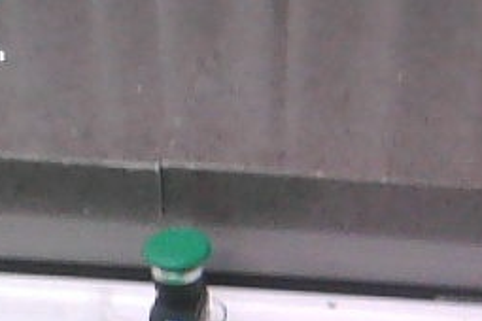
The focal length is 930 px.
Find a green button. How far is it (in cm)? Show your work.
Pixel: (174, 248)
Opposite edges: (144, 250), (210, 250)
Span in the image = 210 − 144 = 66 px
True span ≈ 3.6 cm
Distance from the camera = focal length × true span ÷ span in the image = 930 × 3.6 ÷ 66 = 50.7 cm
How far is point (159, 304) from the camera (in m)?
0.53
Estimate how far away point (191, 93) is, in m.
0.65
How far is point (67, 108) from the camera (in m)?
0.61
